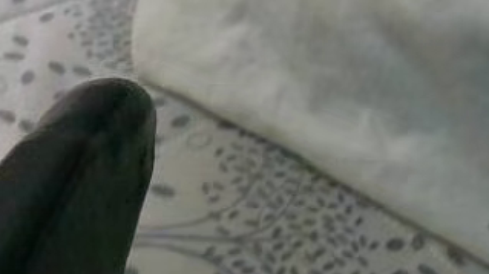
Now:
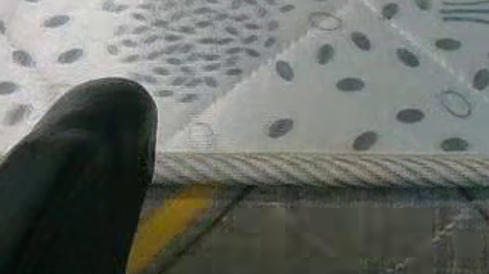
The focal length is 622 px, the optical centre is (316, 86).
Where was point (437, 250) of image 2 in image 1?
out of view
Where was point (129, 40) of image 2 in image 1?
out of view
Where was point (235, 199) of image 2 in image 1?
out of view
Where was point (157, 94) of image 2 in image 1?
out of view
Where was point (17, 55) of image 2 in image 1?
out of view
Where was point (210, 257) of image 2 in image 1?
out of view
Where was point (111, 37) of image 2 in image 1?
out of view
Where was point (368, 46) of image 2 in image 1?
out of view
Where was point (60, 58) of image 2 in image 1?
out of view
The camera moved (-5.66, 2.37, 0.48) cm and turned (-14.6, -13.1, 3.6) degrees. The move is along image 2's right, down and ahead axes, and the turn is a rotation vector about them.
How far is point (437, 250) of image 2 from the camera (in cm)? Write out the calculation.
Match in image 1: out of view, so can't triangulate
Depth ≈ 19.8 cm
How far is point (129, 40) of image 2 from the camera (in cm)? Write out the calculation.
Match in image 1: out of view, so can't triangulate
Depth ≈ 21.3 cm
